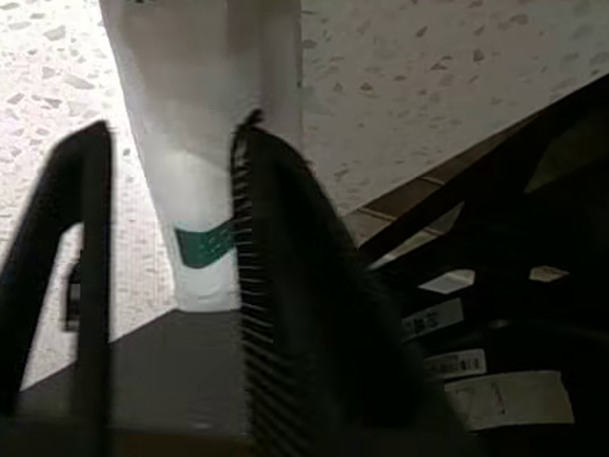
Is distance camera to pixel (328,113) smaller than 10 cm?
Answer: no
Check the photo: how much farther is pixel (498,34) than pixel (169,18), in centimetres? No need to be exact.
Answer: 5 cm
Is the gap between the camera and pixel (32,115) smaller than 40 cm?
Answer: yes
How far is pixel (574,46) from where the picture was taken, in centimetres? No need to be exact.
Answer: 19 cm
please estimate depth for pixel (442,219)
(Unit: centimetres) No need to be exact.
Answer: 36 cm
